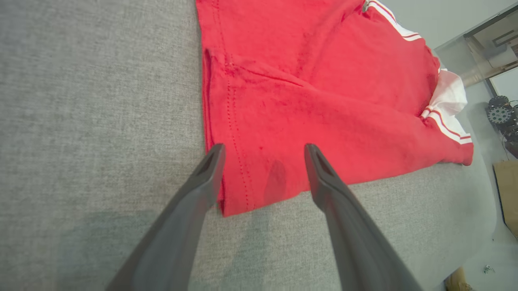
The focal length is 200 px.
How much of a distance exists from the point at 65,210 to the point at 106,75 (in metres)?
0.069

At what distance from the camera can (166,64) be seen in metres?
0.121

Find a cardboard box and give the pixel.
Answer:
(506,190)

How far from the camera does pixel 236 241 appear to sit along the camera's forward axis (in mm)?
116

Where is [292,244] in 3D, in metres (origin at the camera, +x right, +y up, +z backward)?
(0.023, -0.071, -0.133)

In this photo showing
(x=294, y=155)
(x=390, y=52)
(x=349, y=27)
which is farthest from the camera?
(x=390, y=52)

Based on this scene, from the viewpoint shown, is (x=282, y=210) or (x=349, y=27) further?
(x=349, y=27)

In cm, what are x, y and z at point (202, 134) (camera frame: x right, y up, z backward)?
(-3.4, 0.3, -12.0)

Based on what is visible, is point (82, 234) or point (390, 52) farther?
point (390, 52)

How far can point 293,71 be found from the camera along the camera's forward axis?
169mm

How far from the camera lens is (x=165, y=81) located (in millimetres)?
117

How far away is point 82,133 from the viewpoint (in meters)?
0.093

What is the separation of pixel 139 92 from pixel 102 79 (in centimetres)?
1.9

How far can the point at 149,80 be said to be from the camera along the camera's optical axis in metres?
0.113

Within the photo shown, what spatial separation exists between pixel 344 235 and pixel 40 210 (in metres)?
0.123

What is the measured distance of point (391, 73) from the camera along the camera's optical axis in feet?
0.825

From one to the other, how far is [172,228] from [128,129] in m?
0.067

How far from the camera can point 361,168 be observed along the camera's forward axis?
0.178 meters
